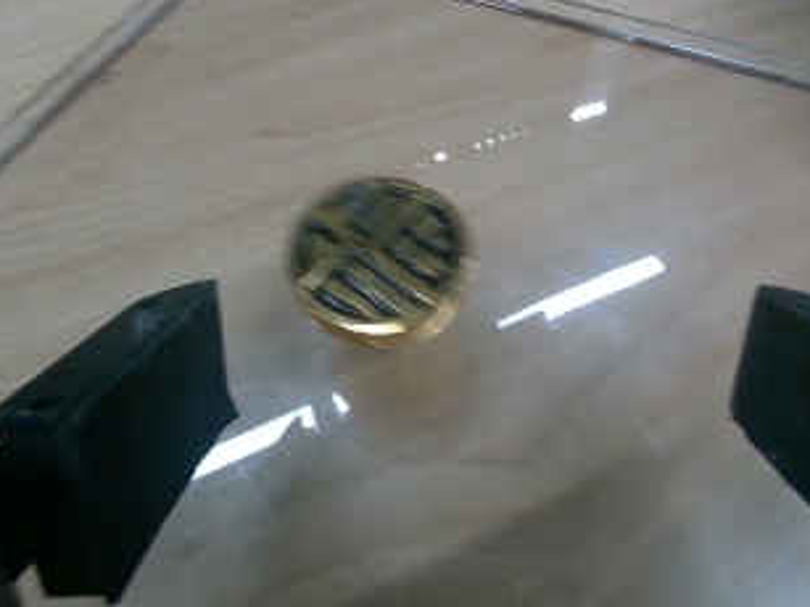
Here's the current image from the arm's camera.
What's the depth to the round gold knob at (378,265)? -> 10.0 cm.
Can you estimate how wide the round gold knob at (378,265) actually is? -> 3.1 cm.
